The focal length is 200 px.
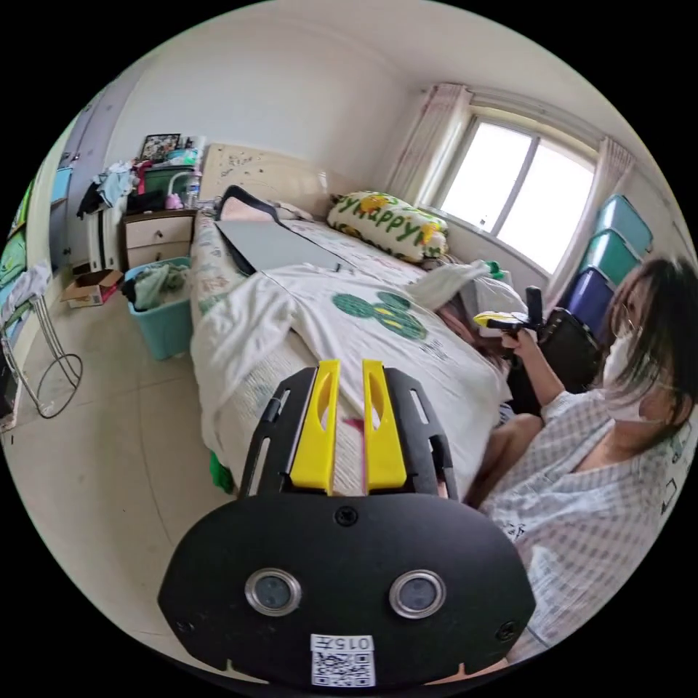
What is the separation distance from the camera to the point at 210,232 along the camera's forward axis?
66.2cm

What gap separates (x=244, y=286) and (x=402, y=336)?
13.78 inches

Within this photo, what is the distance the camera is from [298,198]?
1487 mm

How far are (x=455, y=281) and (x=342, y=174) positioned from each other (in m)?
1.93

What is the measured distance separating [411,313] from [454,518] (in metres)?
0.54

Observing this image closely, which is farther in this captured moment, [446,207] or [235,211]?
[446,207]

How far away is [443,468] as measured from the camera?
6.4 cm

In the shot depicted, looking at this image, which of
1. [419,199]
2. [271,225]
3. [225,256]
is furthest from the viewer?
[419,199]

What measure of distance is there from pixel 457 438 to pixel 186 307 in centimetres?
85.1

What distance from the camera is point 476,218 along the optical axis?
4.693 ft

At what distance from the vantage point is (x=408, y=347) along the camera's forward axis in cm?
40.2

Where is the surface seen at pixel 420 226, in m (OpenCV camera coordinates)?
(0.471, -0.911, 1.205)

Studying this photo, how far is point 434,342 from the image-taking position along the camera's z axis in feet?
1.53

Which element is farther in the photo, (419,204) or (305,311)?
(419,204)

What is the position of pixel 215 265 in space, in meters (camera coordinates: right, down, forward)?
(-0.382, -0.260, 0.462)

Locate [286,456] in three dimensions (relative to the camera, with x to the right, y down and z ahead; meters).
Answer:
(-0.024, 0.035, 0.067)

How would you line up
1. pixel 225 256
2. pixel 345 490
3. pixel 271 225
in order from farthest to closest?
pixel 271 225
pixel 225 256
pixel 345 490

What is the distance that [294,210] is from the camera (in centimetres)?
129.0

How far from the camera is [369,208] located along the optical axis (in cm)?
132.6

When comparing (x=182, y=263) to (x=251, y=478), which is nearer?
(x=251, y=478)

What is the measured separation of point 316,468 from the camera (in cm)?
6.4

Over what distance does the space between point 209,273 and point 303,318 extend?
33.5 cm

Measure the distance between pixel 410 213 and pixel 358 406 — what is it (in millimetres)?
1550
